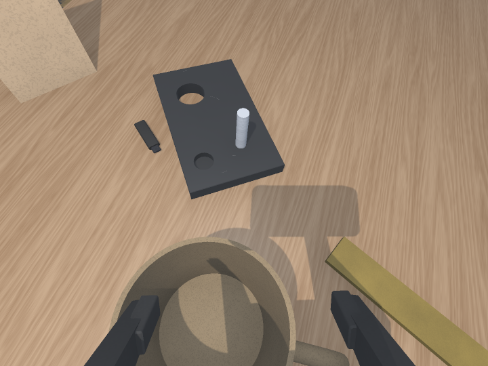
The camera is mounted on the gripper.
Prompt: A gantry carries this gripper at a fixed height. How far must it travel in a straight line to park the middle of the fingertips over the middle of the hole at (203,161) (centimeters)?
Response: ~13.8 cm

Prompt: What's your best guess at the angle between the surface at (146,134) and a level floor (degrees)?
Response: ~1 degree

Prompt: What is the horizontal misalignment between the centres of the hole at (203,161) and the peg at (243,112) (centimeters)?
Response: ~4.2 cm

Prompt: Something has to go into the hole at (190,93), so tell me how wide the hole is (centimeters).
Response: ~3.2 cm

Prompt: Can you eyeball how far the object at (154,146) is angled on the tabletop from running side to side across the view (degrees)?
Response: ~56 degrees

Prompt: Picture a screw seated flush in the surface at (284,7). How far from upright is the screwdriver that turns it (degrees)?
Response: ~0 degrees

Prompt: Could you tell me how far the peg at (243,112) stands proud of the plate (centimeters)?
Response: ~4.6 cm

